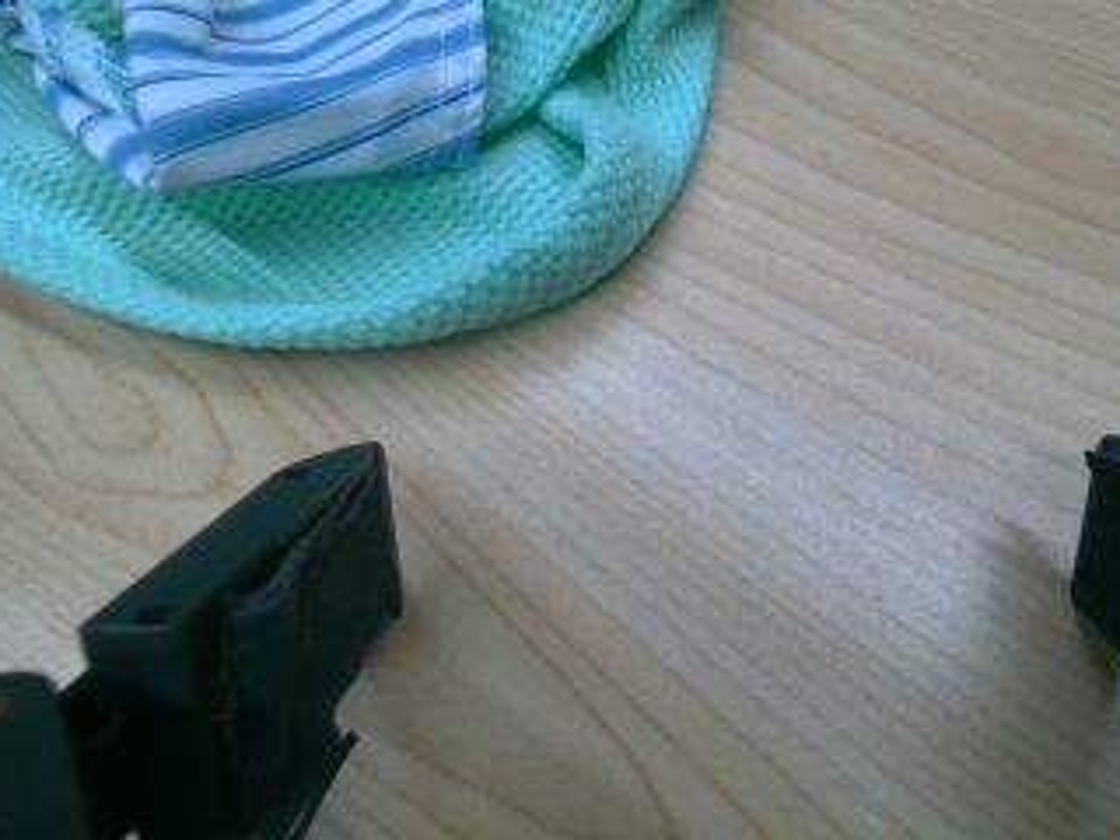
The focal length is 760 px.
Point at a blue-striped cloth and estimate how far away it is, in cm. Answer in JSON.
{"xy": [253, 89], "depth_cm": 10.7}
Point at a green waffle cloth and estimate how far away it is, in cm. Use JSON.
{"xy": [376, 260], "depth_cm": 12.0}
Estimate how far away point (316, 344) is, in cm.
11.3
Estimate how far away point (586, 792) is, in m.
0.090
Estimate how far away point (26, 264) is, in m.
0.118
